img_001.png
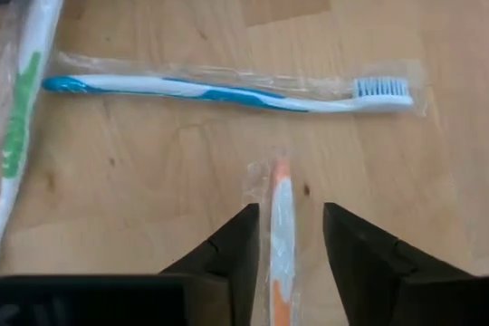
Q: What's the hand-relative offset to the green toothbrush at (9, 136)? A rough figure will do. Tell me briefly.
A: Head 5 inches left, 1 inch up and 2 inches forward.
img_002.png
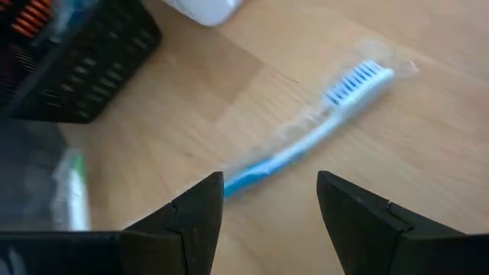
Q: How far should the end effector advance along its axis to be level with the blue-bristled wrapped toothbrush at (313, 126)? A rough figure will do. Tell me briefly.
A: The blue-bristled wrapped toothbrush at (313, 126): 1 inch.
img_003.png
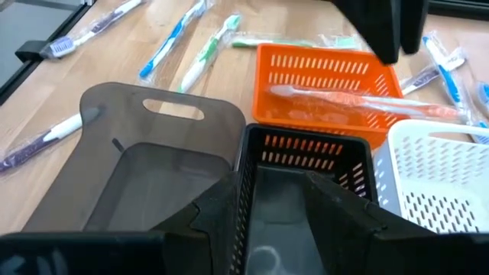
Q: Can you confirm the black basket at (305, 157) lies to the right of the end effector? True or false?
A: True
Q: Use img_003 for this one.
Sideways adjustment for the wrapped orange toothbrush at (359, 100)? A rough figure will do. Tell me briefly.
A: Roughly 4 inches right.
